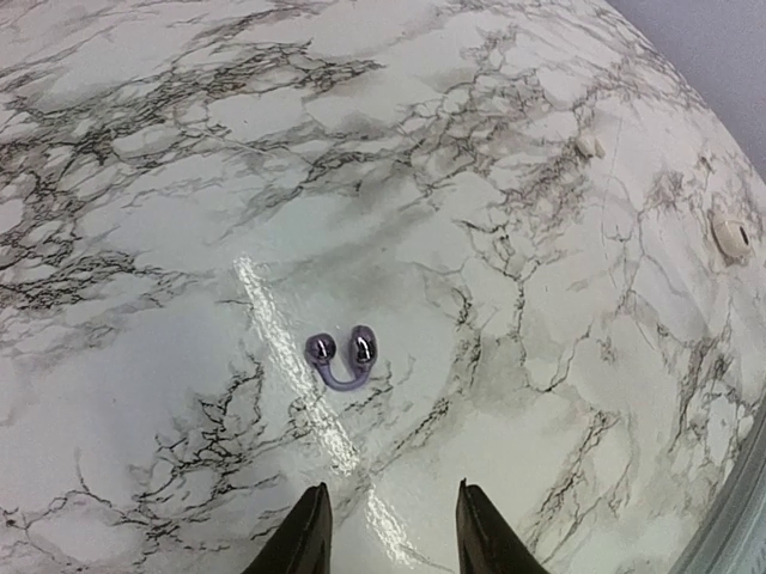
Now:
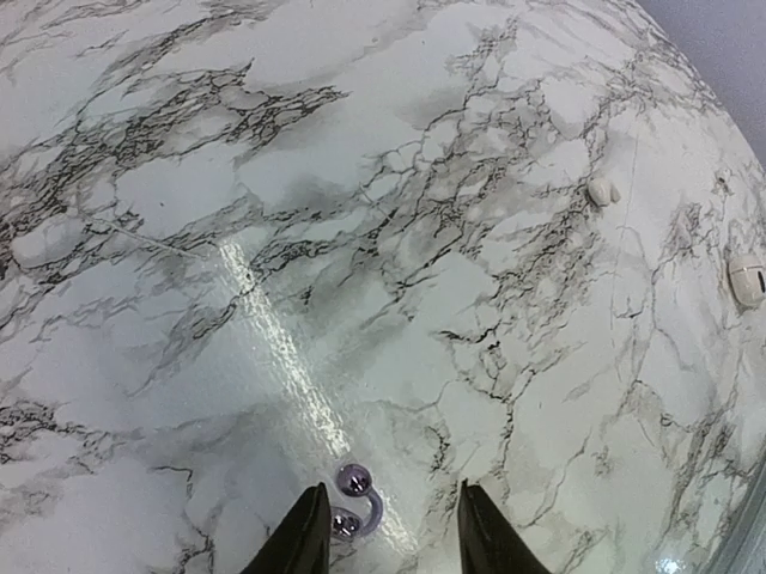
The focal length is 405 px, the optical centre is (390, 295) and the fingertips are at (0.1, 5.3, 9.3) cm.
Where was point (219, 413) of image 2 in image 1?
[283, 260]
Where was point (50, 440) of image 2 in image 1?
[126, 281]
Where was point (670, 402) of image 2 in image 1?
[664, 316]
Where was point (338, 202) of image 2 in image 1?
[380, 131]
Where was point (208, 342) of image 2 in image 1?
[279, 210]
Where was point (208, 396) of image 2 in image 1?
[275, 247]
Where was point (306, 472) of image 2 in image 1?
[352, 312]
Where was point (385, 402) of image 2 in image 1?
[419, 264]
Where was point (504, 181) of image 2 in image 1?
[507, 131]
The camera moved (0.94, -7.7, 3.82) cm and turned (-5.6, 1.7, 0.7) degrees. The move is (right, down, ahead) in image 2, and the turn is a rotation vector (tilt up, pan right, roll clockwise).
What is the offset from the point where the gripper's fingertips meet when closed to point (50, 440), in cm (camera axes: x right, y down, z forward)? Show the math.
In image 1: (126, 281)
Lens distortion: too large to triangulate
Estimated depth ~ 11.3 cm
Right of the camera ~ -13.4 cm
Down from the camera ~ 5.7 cm
From the fingertips = (right, down, depth) - fingertips = (-13.4, 5.7, 11.3) - (0.1, 5.3, 9.3) = (-13.5, 0.4, 2.0) cm
Between the fingers? no
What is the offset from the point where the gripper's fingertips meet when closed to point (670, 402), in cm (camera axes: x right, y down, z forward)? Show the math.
In image 1: (664, 316)
Lens distortion: too large to triangulate
Estimated depth ~ 20.2 cm
Right of the camera ~ 17.3 cm
Down from the camera ~ 6.6 cm
From the fingertips = (right, down, depth) - fingertips = (17.3, 6.6, 20.2) - (0.1, 5.3, 9.3) = (17.2, 1.3, 10.9) cm
Between the fingers? no
